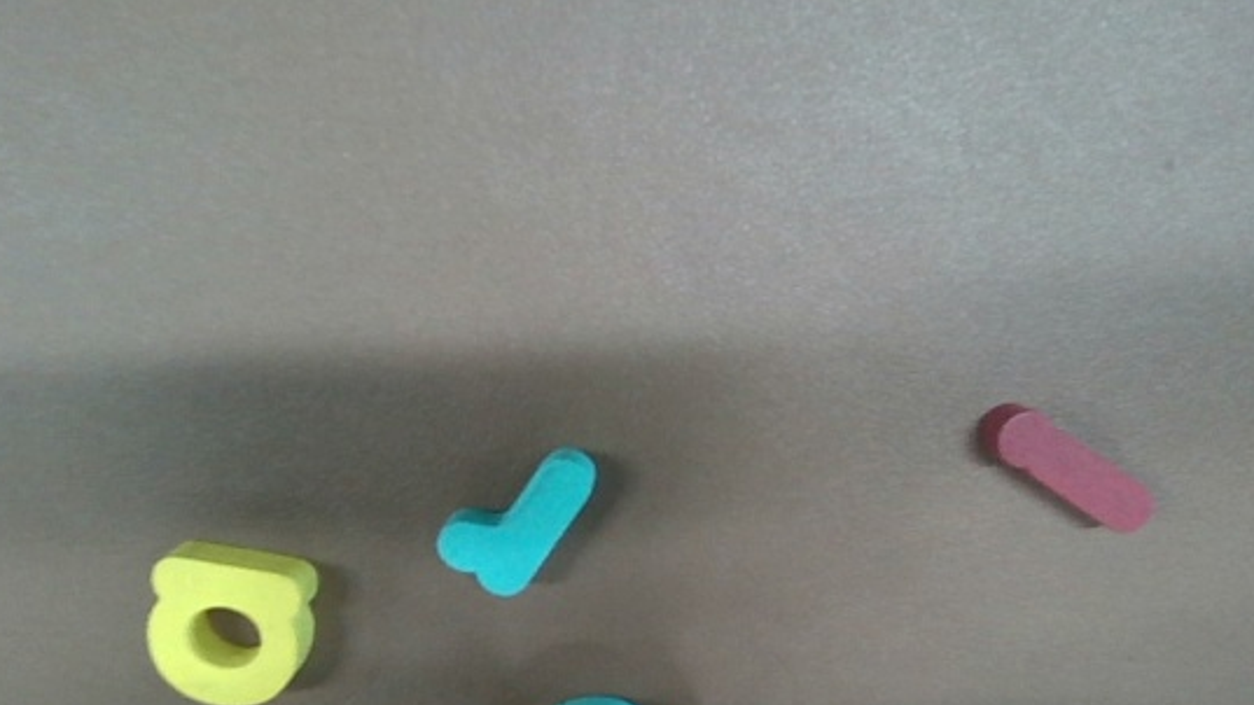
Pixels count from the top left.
| small red bar position in the image | (1068, 468) |
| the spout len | Spout not visible. |
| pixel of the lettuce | Can't see any lettuce. |
